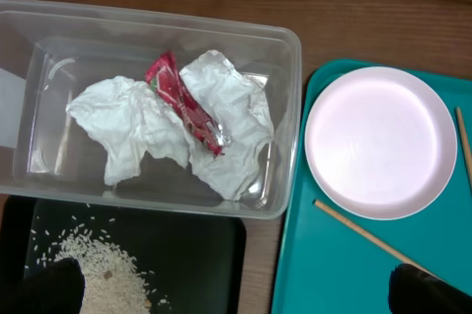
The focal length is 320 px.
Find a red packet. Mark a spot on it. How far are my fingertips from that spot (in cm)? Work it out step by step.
Where the fingertips would meet: at (234, 276), depth ≈ 9.5 cm
Red packet: at (163, 79), depth ≈ 36.3 cm
Forward = object depth - fingertip depth = 36.3 - 9.5 = 26.8 cm
Right of the fingertips ≈ -8.4 cm
Down from the fingertips ≈ -12.9 cm
Distance = √(forward² + right² + down²) = √(26.8² + (-8.4)² + (-12.9)²) = 30.9 cm
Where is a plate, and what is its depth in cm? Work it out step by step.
Pixel: (380, 131)
Opposite edges: (381, 67), (381, 219)
Size in the image = 219 - 67 = 152 px
Actual size ≈ 18.9 cm
Depth = focal length × actual size / size in the image = 320 × 18.9 / 152 = 39.8 cm
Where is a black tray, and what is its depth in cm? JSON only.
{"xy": [188, 246], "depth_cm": 39.2}
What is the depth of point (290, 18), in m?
0.422
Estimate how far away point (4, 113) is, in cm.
34.6
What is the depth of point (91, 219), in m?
0.391
